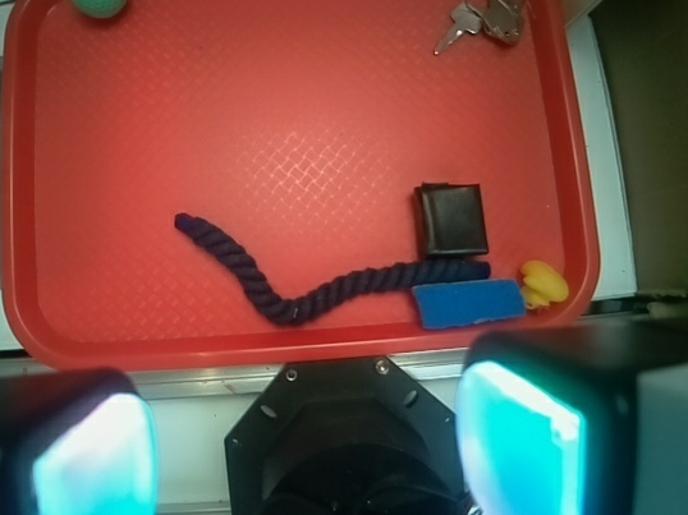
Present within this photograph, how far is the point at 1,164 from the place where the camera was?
0.261 m

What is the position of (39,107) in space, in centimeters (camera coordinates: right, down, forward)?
(-22.0, -10.8, 27.6)

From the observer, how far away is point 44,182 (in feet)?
0.896

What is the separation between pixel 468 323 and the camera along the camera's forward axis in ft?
0.941

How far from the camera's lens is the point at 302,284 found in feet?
0.947

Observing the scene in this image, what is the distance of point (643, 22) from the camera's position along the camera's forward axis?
27.8 centimetres

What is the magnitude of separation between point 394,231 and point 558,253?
12.0 cm

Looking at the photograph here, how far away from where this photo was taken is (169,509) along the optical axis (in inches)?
10.72

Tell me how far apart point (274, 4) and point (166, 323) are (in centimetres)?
24.3

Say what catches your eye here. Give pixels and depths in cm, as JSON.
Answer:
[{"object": "keys", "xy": [485, 18], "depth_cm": 30.5}]

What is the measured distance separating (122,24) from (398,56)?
0.675 ft

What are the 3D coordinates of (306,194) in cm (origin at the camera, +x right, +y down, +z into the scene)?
(-2.6, -4.3, 29.2)

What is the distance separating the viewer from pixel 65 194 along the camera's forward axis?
27.4cm

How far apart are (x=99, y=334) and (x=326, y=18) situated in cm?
27.7

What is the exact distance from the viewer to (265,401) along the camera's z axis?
0.268 metres
